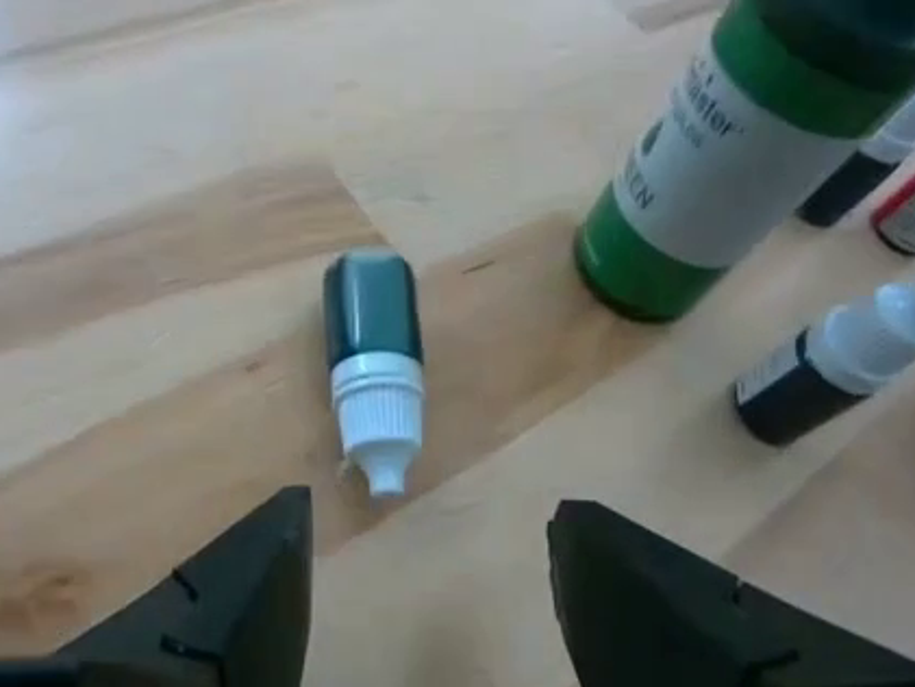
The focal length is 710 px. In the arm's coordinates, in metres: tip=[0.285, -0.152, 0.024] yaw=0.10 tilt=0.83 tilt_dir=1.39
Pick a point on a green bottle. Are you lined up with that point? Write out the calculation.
Green bottle: at (807, 66)
Where the gripper would land if it went straight down: (394, 554)
Gap right in the picture ≈ 0.048 m
Gap up in the picture ≈ 0.066 m
Picture right, in the arm's axes = (cos(yaw), sin(yaw)) = (cos(0.10), sin(0.10)) = (0.995, 0.100)
Picture up, in the arm's axes = (-sin(yaw), cos(yaw)) = (-0.100, 0.995)
Move = gap right × picture right + gap up × picture up = 0.048 × (0.995, 0.100) + 0.066 × (-0.100, 0.995) = (0.041, 0.070) m
Target = tip + move = (0.285, -0.152) + (0.041, 0.070) = (0.326, -0.082) m
Distance to move = √(0.041² + 0.070²) = 0.081 m
Lined up (within 0.02 m)? 0.081 ≥ 0.02, so no
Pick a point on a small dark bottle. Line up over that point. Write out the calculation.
Small dark bottle: at (835, 366)
Where the gripper would land if it went straight down: (394, 554)
Gap right in the picture ≈ 0.081 m
Gap up in the picture ≈ 0.034 m
Picture right, in the arm's axes = (cos(yaw), sin(yaw)) = (cos(0.10), sin(0.10)) = (0.995, 0.100)
Picture up, in the arm's axes = (-sin(yaw), cos(yaw)) = (-0.100, 0.995)
Move = gap right × picture right + gap up × picture up = 0.081 × (0.995, 0.100) + 0.034 × (-0.100, 0.995) = (0.077, 0.042) m
Target = tip + move = (0.285, -0.152) + (0.077, 0.042) = (0.362, -0.110) m
Distance to move = √(0.077² + 0.042²) = 0.088 m
Lined up already (within 0.02 m)? 0.088 ≥ 0.02, so no
